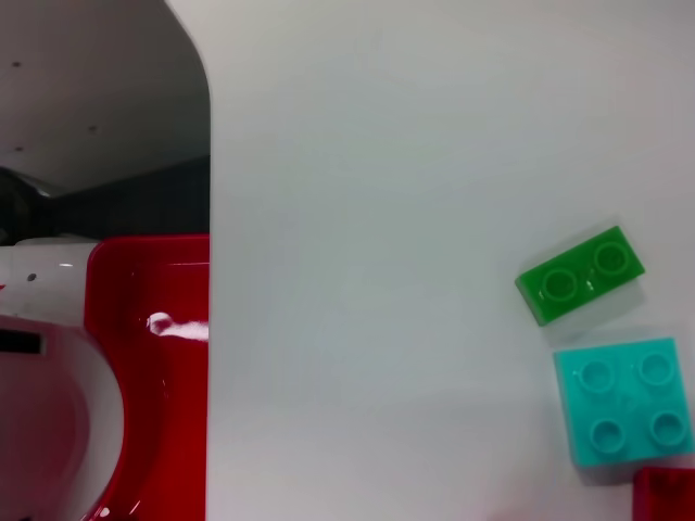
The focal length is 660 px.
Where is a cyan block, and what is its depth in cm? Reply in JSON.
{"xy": [621, 391], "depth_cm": 18.0}
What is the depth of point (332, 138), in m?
0.210
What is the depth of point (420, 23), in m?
0.213
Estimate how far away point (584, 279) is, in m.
0.187
